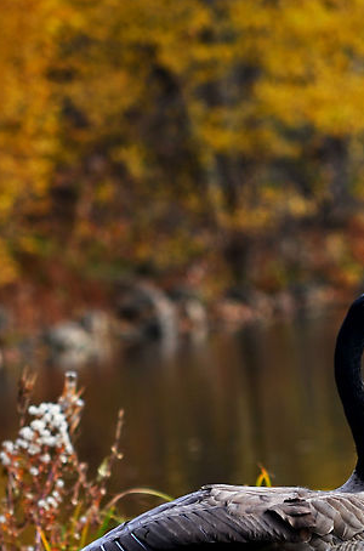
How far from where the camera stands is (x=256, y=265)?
68.1 metres

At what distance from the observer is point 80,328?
5850 cm

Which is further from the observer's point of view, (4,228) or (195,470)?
(4,228)

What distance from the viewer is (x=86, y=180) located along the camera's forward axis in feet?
233

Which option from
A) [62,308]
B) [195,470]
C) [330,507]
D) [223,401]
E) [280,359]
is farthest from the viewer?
[62,308]

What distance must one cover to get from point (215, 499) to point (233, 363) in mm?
36596

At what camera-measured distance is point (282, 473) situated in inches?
1025

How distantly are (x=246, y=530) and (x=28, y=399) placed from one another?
5.11 m

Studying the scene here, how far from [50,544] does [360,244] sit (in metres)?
56.6

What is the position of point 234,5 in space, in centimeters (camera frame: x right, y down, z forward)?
(130, -667, 6281)

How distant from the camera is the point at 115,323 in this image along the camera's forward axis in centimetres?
6180

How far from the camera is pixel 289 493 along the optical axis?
10841 millimetres

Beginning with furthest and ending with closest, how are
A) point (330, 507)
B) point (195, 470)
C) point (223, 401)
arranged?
point (223, 401) → point (195, 470) → point (330, 507)

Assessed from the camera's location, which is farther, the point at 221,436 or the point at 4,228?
the point at 4,228

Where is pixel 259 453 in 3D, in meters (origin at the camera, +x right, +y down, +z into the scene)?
(0.89, 2.05, 29.24)

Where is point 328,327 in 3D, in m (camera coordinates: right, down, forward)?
(3.19, 1.12, 55.20)

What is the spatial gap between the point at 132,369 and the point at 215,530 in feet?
124

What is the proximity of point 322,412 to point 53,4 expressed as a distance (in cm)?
2379

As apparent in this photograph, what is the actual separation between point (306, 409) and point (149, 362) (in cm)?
1434

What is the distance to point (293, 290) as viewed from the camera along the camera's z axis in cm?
6654

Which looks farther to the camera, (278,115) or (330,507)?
(278,115)

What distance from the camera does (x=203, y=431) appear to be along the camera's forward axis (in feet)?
109

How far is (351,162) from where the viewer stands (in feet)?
237
